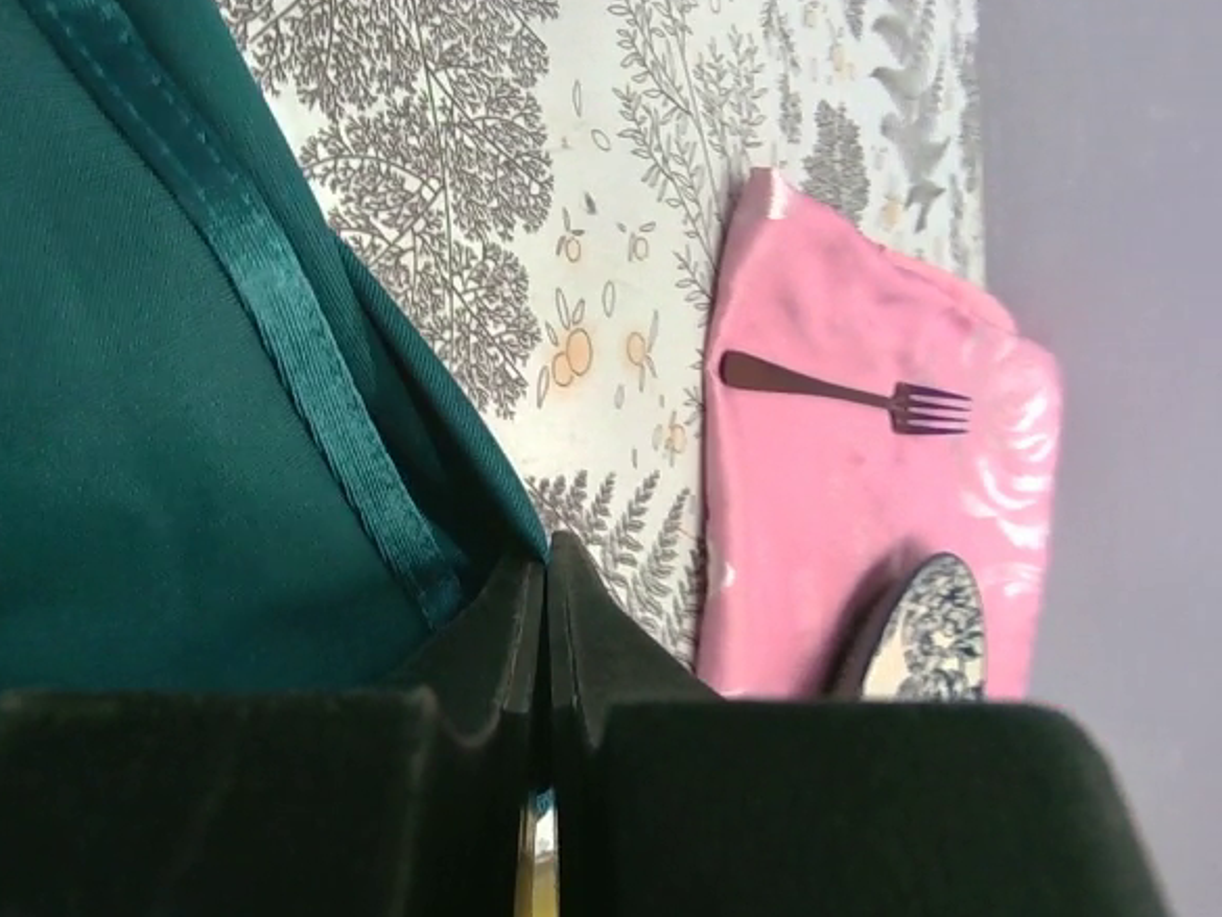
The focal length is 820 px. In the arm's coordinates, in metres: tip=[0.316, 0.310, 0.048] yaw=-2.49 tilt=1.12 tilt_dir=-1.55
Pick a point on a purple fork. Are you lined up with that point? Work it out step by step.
Purple fork: pixel (922, 410)
Going straight down, the gripper lands at: (439, 534)
Gap right in the picture ≈ 0.300 m
Gap up in the picture ≈ 0.021 m
Picture right, in the arm's axes = (cos(yaw), sin(yaw)) = (cos(-2.49), sin(-2.49)) = (-0.795, -0.606)
Picture up, in the arm's axes = (-sin(yaw), cos(yaw)) = (0.606, -0.795)
Move = gap right × picture right + gap up × picture up = 0.300 × (-0.795, -0.606) + 0.021 × (0.606, -0.795) = (-0.226, -0.198) m
Goal = tip + move = (0.316, 0.310) + (-0.226, -0.198) = (0.090, 0.112) m
Distance to move = √((-0.226)² + (-0.198)²) = 0.300 m
Lined up (within 0.02 m)? 0.300 ≥ 0.02, so no
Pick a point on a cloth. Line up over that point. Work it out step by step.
Cloth: pixel (830, 504)
Going straight down, the gripper lands at: (439, 534)
Gap right in the picture ≈ 0.195 m
Gap up in the picture ≈ -0.013 m (measured parallel to the ground, though from here the point appears above the landing spot)
Picture right, in the arm's axes = (cos(yaw), sin(yaw)) = (cos(-2.49), sin(-2.49)) = (-0.795, -0.606)
Picture up, in the arm's axes = (-sin(yaw), cos(yaw)) = (0.606, -0.795)
Move = gap right × picture right + gap up × picture up = 0.195 × (-0.795, -0.606) + (-0.013) × (0.606, -0.795) = (-0.163, -0.108) m
Goal = tip + move = (0.316, 0.310) + (-0.163, -0.108) = (0.153, 0.202) m
Distance to move = √((-0.163)² + (-0.108)²) = 0.196 m
Lined up before the move (within 0.02 m)? 0.196 ≥ 0.02, so no
